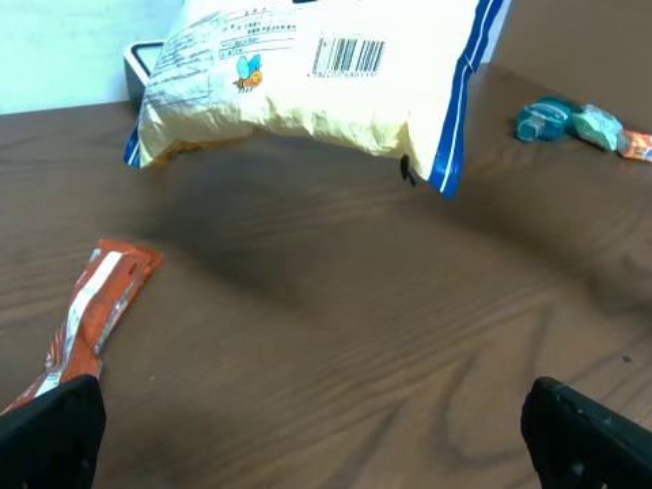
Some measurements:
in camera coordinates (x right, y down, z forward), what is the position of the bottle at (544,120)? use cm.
36.9, -19.7, 69.1
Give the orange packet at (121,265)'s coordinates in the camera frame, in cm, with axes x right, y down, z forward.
-15.3, 1.6, 35.6
